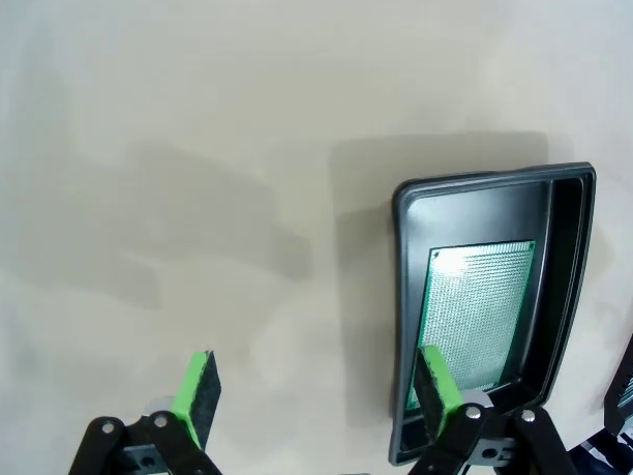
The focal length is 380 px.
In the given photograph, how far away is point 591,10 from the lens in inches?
6.81

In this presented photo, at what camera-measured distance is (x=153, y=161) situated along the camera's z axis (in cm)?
15.7

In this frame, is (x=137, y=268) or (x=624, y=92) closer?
(x=137, y=268)

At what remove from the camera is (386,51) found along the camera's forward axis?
163mm

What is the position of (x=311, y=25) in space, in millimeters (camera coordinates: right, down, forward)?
(-2, -97, 152)

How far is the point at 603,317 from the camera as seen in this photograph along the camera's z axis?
27.1 centimetres

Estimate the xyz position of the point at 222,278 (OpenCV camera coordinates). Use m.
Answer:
(-0.047, 0.021, 0.182)

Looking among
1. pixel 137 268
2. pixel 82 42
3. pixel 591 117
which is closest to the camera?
pixel 82 42

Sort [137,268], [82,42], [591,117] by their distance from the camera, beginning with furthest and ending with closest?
[591,117]
[137,268]
[82,42]

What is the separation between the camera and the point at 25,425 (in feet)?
0.603

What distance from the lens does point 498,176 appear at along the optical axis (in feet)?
0.525

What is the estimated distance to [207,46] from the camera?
14.6cm

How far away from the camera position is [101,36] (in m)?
0.133

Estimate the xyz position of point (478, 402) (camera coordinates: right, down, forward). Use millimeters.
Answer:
(54, 54, 107)

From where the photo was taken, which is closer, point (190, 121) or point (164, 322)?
point (190, 121)

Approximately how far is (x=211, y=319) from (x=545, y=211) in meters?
0.213

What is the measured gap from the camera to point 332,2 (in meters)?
0.150

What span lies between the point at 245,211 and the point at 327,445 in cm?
17.7

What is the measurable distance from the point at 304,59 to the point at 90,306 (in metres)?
0.164

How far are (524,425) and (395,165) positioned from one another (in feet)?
0.437

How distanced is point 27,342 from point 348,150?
0.213 meters

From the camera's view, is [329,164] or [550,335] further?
[550,335]
